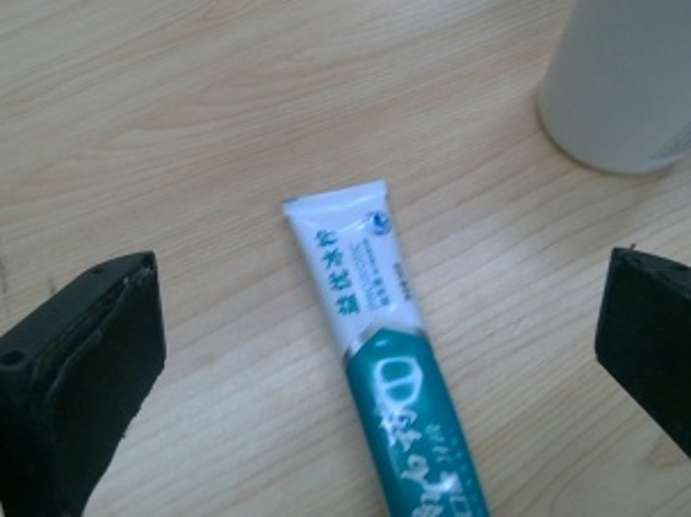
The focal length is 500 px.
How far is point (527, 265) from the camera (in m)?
0.21
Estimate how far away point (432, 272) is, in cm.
20.9
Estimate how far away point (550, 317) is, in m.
0.20
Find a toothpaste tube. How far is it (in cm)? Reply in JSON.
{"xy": [340, 219], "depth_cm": 20.7}
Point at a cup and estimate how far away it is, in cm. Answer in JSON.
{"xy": [683, 39], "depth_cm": 14.6}
